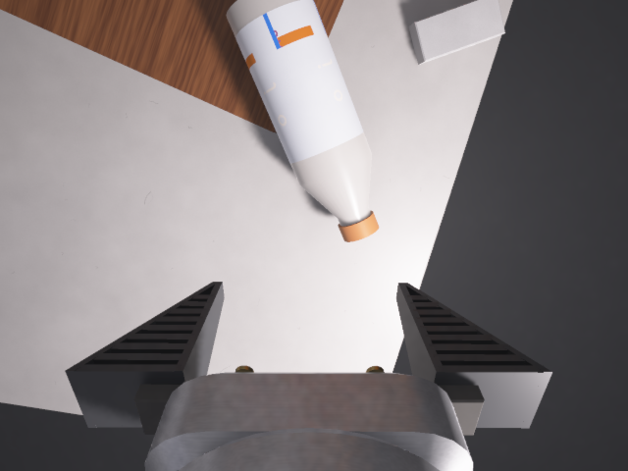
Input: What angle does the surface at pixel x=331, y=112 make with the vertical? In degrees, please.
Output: ~71°
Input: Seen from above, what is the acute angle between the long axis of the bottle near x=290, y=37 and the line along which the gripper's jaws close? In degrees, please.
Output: ~67°
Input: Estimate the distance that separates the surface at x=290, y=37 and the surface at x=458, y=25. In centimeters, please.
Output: ~13.5 cm
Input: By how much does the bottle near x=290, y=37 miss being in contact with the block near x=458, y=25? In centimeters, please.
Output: ~6.6 cm
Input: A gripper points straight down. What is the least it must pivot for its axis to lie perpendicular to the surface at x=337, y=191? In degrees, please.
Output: ~30°
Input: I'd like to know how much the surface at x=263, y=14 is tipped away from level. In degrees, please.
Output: ~14°
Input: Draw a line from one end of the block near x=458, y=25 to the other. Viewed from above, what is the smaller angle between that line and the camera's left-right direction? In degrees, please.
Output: ~19°
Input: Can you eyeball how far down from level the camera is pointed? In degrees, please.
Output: ~75°
